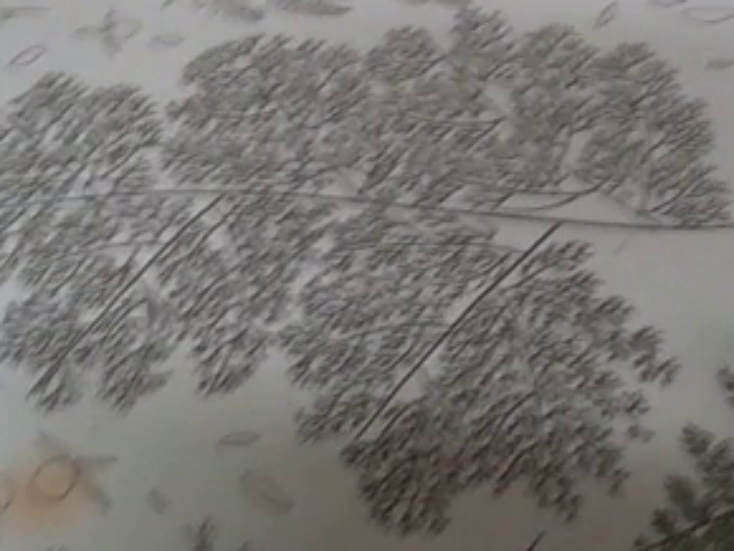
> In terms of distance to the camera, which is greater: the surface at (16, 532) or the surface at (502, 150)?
The surface at (502, 150).
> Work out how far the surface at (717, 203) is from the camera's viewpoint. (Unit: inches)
6.9 inches.
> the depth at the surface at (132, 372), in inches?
6.6 inches.
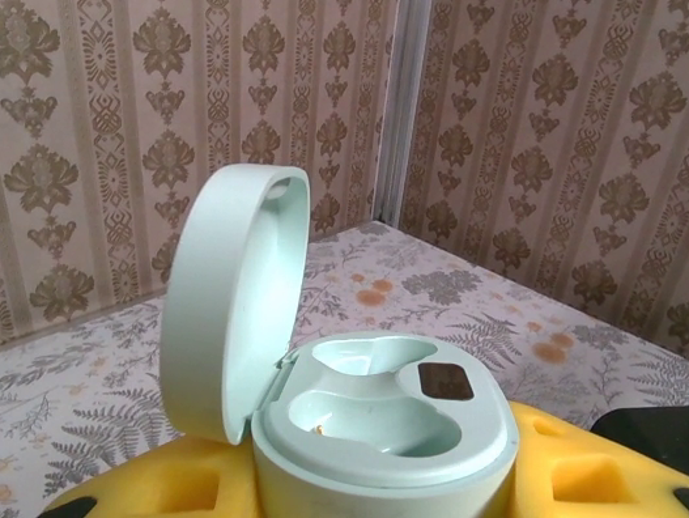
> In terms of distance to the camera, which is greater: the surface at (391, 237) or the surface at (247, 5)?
The surface at (391, 237).
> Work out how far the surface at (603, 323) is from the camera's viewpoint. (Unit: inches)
27.1 inches.
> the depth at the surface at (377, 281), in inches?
28.9 inches.
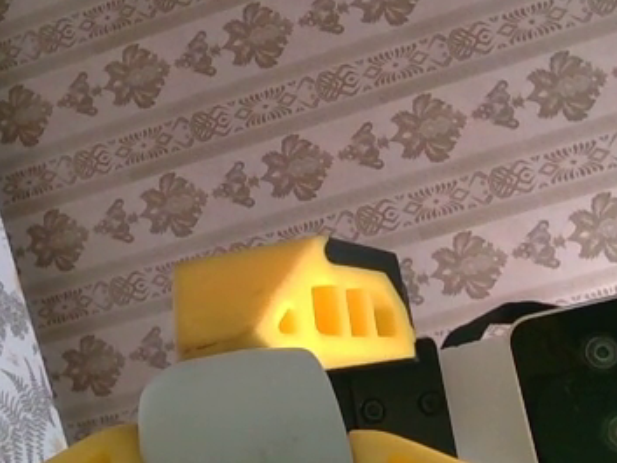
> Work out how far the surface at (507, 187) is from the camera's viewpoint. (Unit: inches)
27.0 inches.
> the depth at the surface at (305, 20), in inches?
27.0 inches.
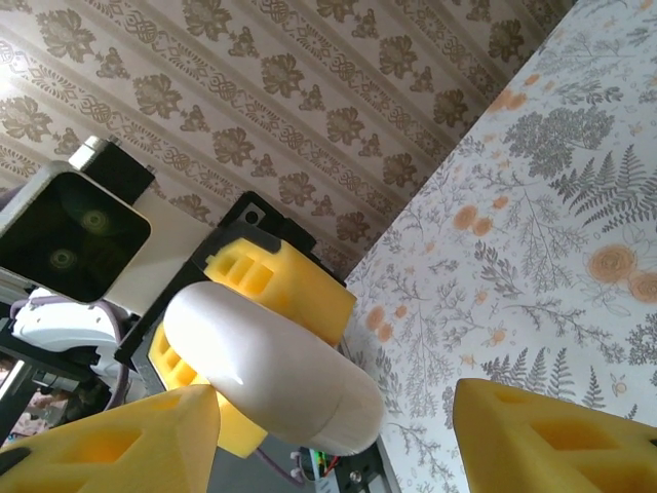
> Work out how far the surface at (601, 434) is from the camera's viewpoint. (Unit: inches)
2.6 inches.
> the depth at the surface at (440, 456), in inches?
16.5 inches.
